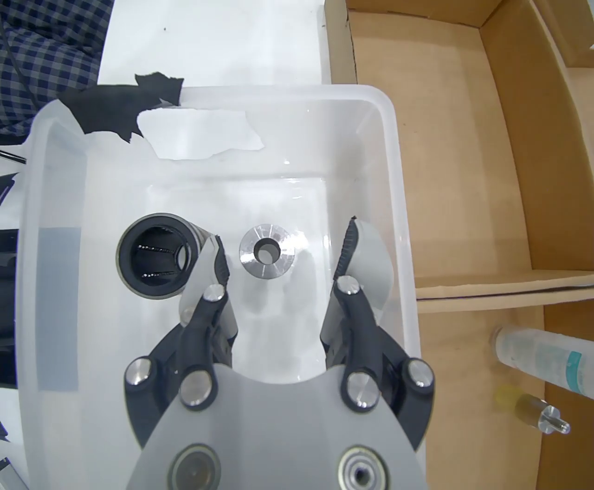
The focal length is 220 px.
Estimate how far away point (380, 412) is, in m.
0.05
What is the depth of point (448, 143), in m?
0.22
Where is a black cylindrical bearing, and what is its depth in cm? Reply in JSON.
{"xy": [155, 259], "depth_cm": 15.2}
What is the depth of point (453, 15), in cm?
22.9
